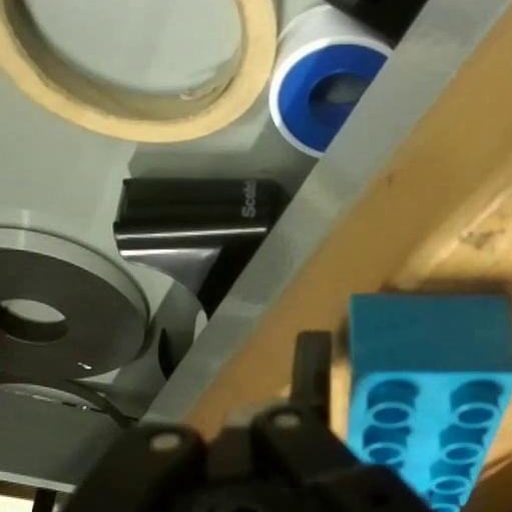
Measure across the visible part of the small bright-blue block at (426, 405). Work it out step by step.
True span ≈ 3.1 cm
Endpoints: (350, 405), (506, 407)
Span in the image = √((506 - 350)² + (407 - 405)²) = 156 px
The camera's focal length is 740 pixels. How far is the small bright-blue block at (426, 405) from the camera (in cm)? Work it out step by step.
Distance from the camera = focal length × true span / span in the image = 740 × 3.1 / 156 = 14.7 cm
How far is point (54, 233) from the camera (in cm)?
39.1
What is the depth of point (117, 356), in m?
0.465
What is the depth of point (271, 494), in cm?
11.7
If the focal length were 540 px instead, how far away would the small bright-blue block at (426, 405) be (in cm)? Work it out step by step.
Distance from the camera = focal length × true span / span in the image = 540 × 3.1 / 156 = 10.7 cm
